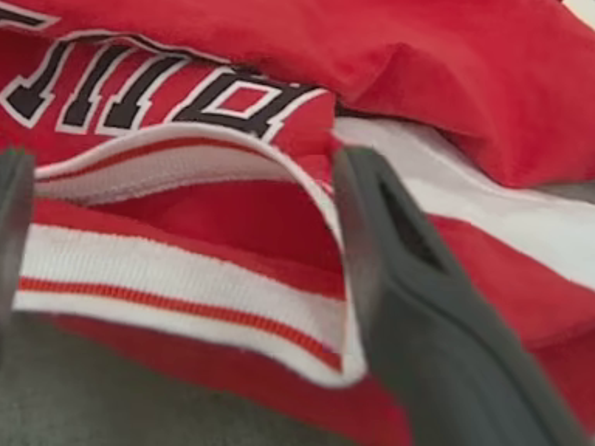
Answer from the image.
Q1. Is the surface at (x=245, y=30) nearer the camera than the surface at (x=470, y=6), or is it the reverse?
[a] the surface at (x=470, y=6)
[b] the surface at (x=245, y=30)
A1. [b] the surface at (x=245, y=30)

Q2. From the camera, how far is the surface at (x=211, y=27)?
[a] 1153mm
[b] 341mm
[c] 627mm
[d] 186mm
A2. [d] 186mm

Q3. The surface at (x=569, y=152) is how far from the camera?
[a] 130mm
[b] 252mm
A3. [b] 252mm

